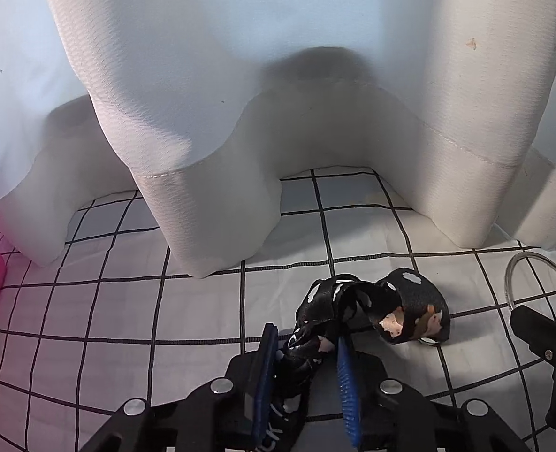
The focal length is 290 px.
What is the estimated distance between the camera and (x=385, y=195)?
0.183 meters

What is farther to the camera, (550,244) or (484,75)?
(550,244)

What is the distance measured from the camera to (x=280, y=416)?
0.305ft

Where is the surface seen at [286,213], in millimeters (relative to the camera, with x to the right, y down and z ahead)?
(5, -8, 177)

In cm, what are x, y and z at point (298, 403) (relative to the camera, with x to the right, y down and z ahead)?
(0.7, 7.0, 9.8)

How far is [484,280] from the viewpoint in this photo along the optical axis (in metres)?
0.133

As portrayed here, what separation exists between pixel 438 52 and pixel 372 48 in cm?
5.4

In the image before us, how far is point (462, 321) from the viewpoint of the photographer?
0.389 feet

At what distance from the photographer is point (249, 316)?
133 millimetres

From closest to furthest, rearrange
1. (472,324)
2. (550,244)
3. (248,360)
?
(248,360) < (472,324) < (550,244)

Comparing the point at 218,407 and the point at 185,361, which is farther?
the point at 185,361

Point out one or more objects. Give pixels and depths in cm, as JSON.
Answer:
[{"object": "black strap", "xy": [335, 322], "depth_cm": 10.5}]

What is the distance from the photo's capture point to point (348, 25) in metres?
0.135

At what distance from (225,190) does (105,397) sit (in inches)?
4.65

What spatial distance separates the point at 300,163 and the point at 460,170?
0.370 ft

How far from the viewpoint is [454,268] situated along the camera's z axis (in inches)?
5.54

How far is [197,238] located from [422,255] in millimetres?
121

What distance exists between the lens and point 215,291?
14.4 cm
